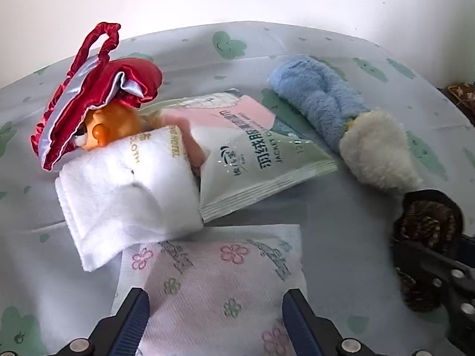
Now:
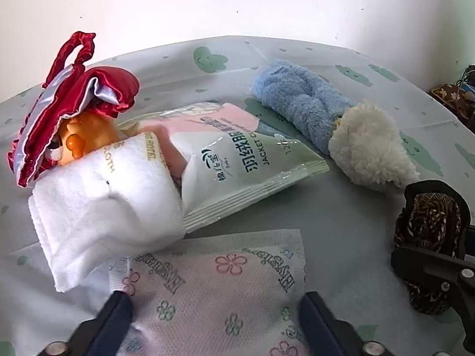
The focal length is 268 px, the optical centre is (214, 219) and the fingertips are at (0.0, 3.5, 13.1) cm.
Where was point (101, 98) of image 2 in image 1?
[126, 91]
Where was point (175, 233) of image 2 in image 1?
[194, 225]
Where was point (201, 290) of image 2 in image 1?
[206, 274]
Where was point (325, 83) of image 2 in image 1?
[341, 81]
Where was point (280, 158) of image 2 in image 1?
[293, 156]
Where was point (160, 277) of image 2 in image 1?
[170, 257]
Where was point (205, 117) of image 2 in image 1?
[224, 110]
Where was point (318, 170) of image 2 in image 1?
[326, 170]
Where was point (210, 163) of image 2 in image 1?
[228, 159]
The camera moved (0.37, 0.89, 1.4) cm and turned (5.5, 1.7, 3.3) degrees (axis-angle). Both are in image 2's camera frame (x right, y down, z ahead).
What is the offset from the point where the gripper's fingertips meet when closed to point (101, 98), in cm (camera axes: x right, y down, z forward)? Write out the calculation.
In image 1: (126, 91)
Lens distortion: too large to triangulate
Estimated depth: about 12.6 cm
Right of the camera: about -6.2 cm
Down from the camera: about -6.6 cm
From the fingertips = (right, down, depth) - fingertips = (-6.2, -6.6, 12.6) - (0.0, 3.5, 13.1) = (-6.2, -10.1, -0.5) cm
Between the fingers? no
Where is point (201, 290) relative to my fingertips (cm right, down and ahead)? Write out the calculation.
In image 1: (206, 274)
Lens distortion: small
With the camera's turn undone = (206, 274) rotated by (-5.5, -1.7, -3.3) degrees = (202, 302)
Disparity in y = 302 - 290 = 12 px
Pixels from centre = 302 - 219 = 83 px
Depth = (focal length * move down - pixels from centre * move ahead) / disparity = (268 * 0.89 - 83 * 1.4) / 12 = (238.52 - 116.2) / 12 = 122.32 / 12 = 10.2 cm
Right of the camera = (x - centre x) * depth / focal length = (201 - 214) * 10.2 / 268 = -0.5 cm
Down from the camera = (y - centre y) * depth / focal length = (290 - 219) * 10.2 / 268 = 2.7 cm
From the fingertips = (right, down, depth) - fingertips = (-0.5, 2.7, 10.2) - (0.0, 3.5, 13.1) = (-0.5, -0.8, -2.9) cm
Between the fingers? maybe
